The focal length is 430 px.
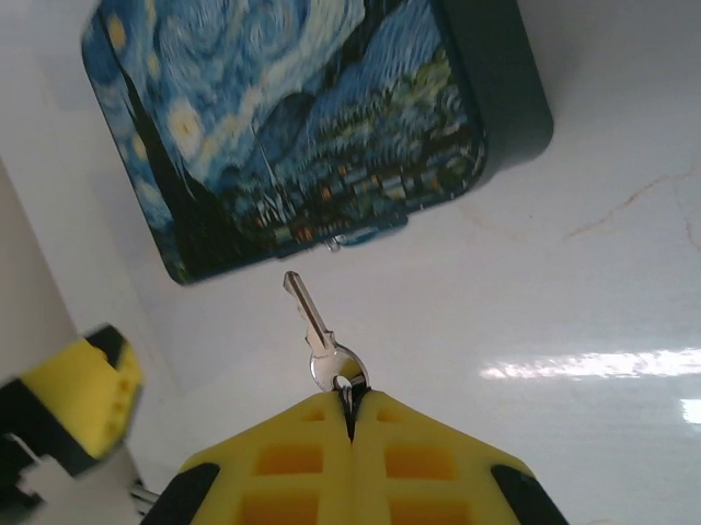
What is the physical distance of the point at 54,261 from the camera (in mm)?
558

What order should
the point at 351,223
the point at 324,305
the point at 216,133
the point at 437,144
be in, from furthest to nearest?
1. the point at 324,305
2. the point at 216,133
3. the point at 351,223
4. the point at 437,144

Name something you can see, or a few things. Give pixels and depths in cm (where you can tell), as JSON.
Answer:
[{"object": "small silvery key", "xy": [315, 326]}, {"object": "padlock", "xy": [351, 236]}, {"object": "starry-night tin", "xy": [297, 131], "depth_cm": 13.7}]

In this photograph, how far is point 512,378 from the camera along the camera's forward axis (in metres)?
0.200

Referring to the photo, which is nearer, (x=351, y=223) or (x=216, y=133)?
(x=351, y=223)

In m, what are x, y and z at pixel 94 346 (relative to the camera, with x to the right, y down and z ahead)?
(-0.123, 0.040, 0.206)

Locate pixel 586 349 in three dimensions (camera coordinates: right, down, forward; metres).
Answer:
(0.097, 0.036, 0.175)

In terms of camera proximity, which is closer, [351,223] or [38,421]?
[351,223]

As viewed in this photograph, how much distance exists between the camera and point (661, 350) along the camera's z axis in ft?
0.519

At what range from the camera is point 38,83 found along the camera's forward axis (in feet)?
1.391

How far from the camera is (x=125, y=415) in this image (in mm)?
221

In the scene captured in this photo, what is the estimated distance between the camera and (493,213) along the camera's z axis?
7.16 inches

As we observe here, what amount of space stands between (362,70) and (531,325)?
130mm

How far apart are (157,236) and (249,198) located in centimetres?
8.0

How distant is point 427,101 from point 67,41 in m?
0.393

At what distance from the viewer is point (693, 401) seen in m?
0.157

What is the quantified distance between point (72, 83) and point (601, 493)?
1.586ft

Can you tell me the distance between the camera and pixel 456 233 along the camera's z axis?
19.5cm
